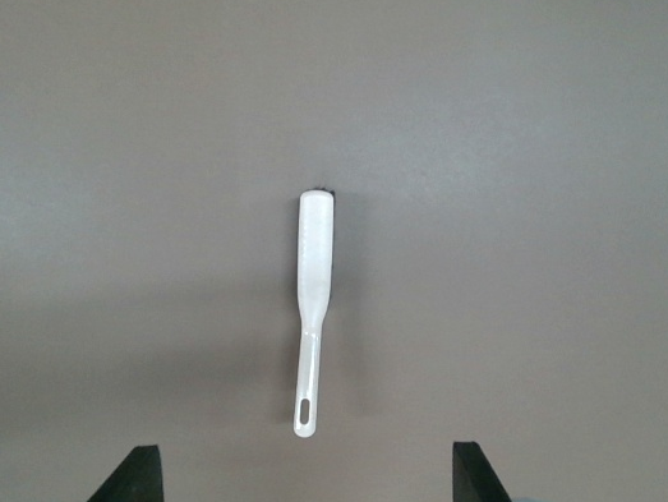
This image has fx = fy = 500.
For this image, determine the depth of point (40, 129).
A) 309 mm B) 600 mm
B)
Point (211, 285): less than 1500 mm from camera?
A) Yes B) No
A)
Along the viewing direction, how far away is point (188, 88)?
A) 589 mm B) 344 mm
A)
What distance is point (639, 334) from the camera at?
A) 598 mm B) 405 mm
A)
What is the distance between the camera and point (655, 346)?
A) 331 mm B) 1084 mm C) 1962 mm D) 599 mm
D)
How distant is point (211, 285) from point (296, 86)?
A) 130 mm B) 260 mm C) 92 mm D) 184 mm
B)
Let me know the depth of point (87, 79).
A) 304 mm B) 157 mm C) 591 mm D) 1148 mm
C)
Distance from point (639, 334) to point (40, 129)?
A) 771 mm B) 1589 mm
A)
